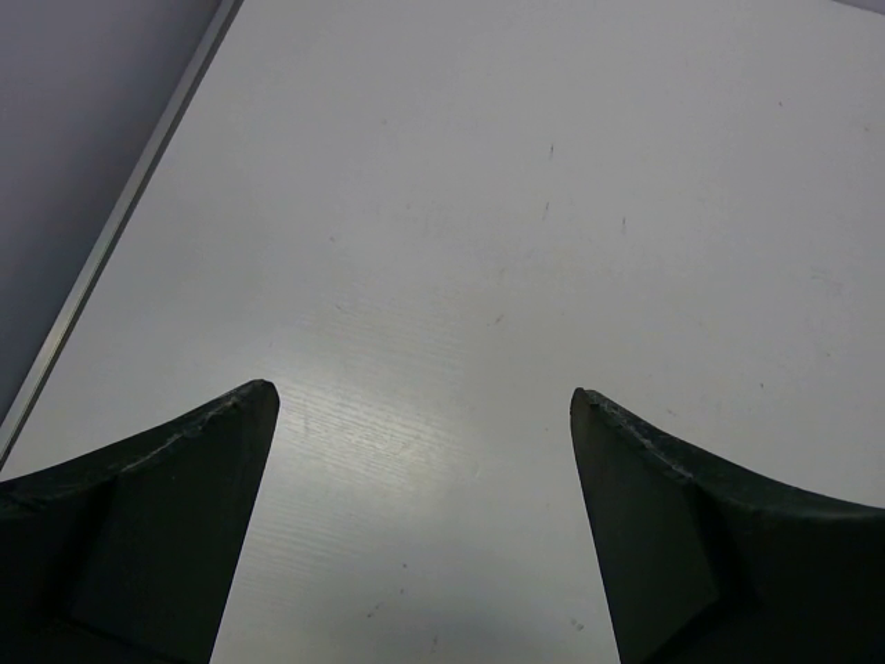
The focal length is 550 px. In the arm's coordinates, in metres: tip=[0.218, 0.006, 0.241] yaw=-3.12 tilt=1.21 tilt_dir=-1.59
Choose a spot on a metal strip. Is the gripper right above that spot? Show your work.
Metal strip: pixel (29, 393)
Spot straight below the gripper: (400, 471)
Error right in the picture ≈ -0.255 m
Error up in the picture ≈ 0.048 m
Picture right, in the arm's axes = (cos(yaw), sin(yaw)) = (cos(-3.12), sin(-3.12)) = (-1.000, -0.022)
Picture up, in the arm's axes = (-sin(yaw), cos(yaw)) = (0.022, -1.000)
Move = error right × picture right + error up × picture up = -0.255 × (-1.000, -0.022) + 0.048 × (0.022, -1.000) = (0.256, -0.042) m
Target = tip + move = (0.218, 0.006) + (0.256, -0.042) = (0.474, -0.036) m
Length of the move = √(0.256² + (-0.042)²) = 0.259 m
Lined up (within 0.02 m)? 0.259 ≥ 0.02, so no
